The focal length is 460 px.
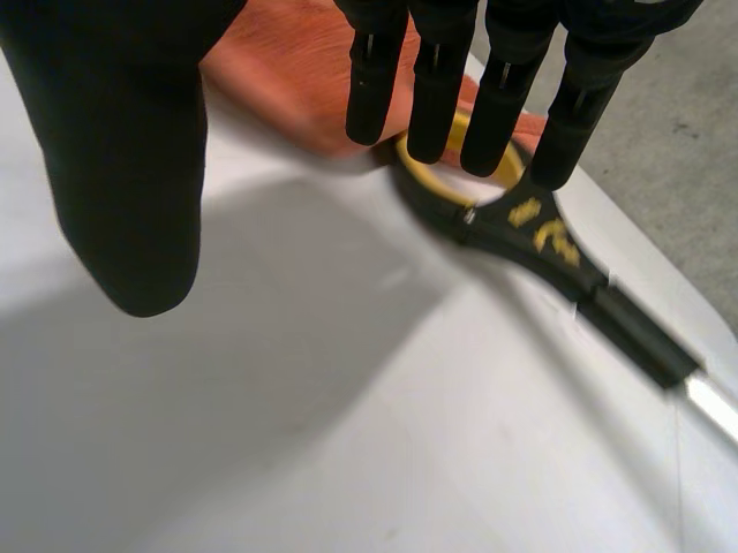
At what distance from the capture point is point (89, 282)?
12.1 centimetres

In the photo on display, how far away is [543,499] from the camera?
0.567ft

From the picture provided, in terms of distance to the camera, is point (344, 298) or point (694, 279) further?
point (694, 279)

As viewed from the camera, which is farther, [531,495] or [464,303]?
[464,303]

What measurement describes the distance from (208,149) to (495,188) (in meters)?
0.222

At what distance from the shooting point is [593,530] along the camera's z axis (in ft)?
0.588

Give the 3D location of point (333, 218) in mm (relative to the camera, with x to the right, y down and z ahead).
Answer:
(-14, -24, 199)

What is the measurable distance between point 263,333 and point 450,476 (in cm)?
7.9

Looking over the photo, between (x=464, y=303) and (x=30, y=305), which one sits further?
(x=464, y=303)

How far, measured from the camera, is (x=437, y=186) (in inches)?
9.67

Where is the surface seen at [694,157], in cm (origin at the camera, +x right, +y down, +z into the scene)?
(38.5, -13.5, 52.6)

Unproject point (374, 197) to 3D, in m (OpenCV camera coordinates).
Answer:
(0.005, -0.038, 0.229)

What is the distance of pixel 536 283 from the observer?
0.277m

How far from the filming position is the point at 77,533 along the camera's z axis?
0.295ft

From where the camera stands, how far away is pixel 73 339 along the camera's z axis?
4.33 inches

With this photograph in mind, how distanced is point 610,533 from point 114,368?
7.74 inches

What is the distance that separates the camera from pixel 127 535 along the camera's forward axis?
0.309 feet

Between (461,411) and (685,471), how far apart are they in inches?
6.76

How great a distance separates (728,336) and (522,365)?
1.506 feet

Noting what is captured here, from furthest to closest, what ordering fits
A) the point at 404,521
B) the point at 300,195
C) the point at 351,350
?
the point at 300,195 → the point at 351,350 → the point at 404,521

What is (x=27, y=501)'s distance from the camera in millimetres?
88

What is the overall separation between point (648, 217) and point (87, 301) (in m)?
0.631

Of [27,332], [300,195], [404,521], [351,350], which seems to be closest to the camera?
[27,332]
